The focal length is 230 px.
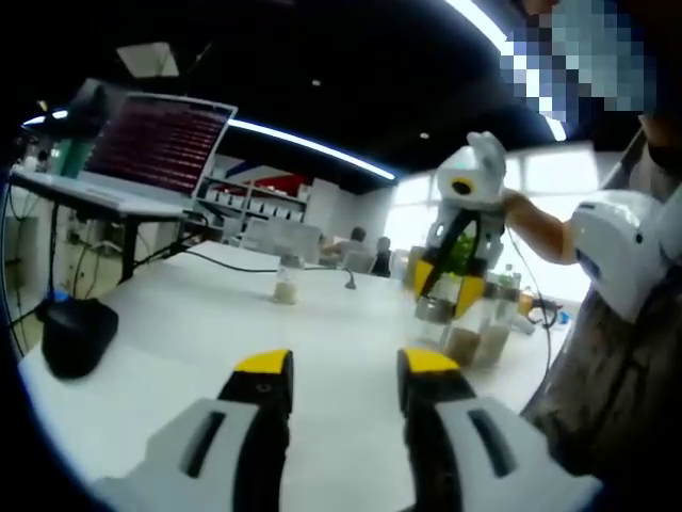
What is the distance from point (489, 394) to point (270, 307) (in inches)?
13.96

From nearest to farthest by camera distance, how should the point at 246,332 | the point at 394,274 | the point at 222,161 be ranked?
1. the point at 246,332
2. the point at 394,274
3. the point at 222,161

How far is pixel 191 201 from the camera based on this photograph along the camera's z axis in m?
0.331

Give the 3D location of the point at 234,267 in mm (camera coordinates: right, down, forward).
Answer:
(-326, 43, 599)

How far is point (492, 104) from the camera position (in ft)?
5.966

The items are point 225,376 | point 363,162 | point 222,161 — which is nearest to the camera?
point 225,376

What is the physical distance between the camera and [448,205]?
27.6 cm

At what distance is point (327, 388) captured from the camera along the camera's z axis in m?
0.173

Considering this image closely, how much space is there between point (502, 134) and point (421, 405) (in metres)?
3.602

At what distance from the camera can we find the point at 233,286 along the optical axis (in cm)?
41.0

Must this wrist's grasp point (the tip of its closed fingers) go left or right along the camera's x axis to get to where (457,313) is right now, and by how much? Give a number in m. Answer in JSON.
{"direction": "right", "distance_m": 0.128}

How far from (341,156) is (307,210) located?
6.045ft

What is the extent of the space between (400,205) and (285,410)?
4.627 meters

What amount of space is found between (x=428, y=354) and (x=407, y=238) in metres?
4.120

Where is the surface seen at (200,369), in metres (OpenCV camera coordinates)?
(-0.121, 0.098, 0.138)

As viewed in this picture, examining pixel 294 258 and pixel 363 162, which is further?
pixel 363 162

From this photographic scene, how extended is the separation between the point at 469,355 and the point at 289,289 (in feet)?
1.063

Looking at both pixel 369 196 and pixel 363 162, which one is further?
pixel 369 196

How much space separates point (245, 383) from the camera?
7.2cm

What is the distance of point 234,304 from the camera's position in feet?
1.037

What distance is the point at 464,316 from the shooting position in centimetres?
27.8

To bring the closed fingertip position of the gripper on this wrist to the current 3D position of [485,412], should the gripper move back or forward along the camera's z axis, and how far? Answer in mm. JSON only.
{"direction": "back", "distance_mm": 75}

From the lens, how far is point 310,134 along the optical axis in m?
3.839

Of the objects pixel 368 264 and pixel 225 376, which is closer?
pixel 225 376

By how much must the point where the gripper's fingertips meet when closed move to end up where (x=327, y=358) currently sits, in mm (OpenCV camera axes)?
(-18, 71, 109)

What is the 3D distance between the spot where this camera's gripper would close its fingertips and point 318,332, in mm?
201

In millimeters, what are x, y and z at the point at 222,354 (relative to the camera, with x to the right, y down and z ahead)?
(-118, 97, 173)
